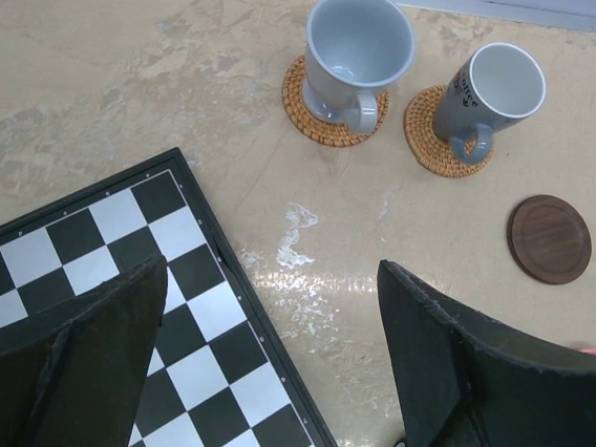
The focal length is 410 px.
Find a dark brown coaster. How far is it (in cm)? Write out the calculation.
Pixel: (547, 232)
Edge pixels: (517, 207), (581, 272)
Apparent span = √((581 - 517)² + (272 - 207)²) = 91 px
Actual span ≈ 8.9 cm
Depth = focal length × actual span / apparent span = 410 × 8.9 / 91 = 40.1 cm
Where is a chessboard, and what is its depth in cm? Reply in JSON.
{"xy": [222, 387], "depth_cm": 31.4}
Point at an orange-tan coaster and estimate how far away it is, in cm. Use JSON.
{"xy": [331, 134], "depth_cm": 39.6}
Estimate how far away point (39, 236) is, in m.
0.320
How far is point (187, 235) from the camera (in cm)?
33.7
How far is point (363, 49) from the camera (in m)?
0.362
